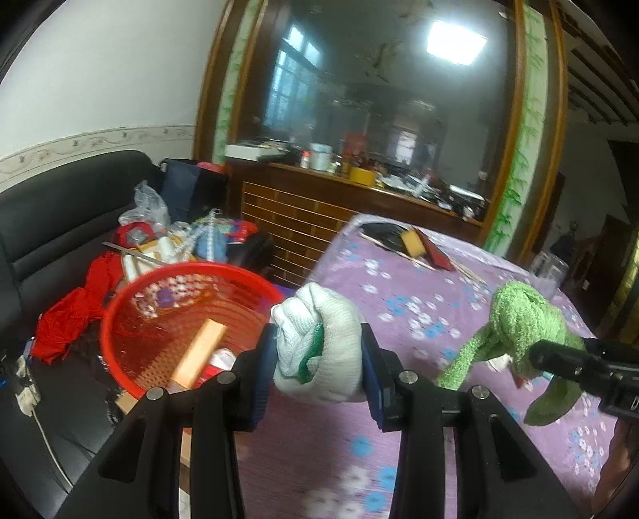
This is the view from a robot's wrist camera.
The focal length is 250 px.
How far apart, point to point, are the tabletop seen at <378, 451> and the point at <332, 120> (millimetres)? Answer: around 1195 millimetres
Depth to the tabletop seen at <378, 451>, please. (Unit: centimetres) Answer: around 16.8 centimetres
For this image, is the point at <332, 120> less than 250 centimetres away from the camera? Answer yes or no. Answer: yes
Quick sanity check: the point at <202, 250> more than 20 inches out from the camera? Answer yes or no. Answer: yes
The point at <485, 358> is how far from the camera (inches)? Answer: around 5.9 inches
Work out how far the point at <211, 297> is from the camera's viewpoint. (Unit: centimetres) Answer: around 31.5 centimetres
